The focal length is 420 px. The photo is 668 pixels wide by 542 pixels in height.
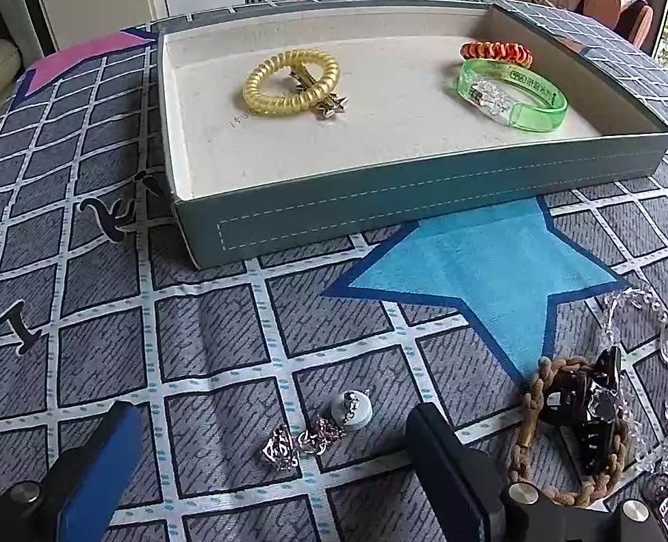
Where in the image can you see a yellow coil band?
(290, 82)

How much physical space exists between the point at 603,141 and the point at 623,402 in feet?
0.409

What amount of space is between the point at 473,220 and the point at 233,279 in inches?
4.15

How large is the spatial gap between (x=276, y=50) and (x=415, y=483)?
0.297m

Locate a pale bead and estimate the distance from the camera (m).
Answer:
(351, 411), 0.117 m

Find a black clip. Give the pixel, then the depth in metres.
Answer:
[588,410], 0.110 metres

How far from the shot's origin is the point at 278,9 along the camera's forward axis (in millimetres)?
275

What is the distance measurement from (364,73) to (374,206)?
146 millimetres

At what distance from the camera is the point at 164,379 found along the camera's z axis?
0.128 meters

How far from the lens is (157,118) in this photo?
0.232 meters

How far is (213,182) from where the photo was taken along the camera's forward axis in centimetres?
18.8

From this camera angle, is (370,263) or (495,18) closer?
(370,263)

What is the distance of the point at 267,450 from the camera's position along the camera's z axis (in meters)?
0.114

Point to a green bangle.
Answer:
[516, 96]

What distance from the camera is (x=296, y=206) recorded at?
0.482 ft

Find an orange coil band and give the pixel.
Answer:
(495, 51)

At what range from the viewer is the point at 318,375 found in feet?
0.437

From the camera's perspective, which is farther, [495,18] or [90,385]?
[495,18]

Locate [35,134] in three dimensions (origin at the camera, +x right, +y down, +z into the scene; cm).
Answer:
(-21.0, -10.3, 23.7)

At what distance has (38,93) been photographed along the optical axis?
0.280m

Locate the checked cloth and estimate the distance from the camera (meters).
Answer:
[201,321], 0.145 meters

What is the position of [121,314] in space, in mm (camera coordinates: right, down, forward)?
(-80, 16, 145)

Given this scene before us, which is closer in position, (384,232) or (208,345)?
(208,345)
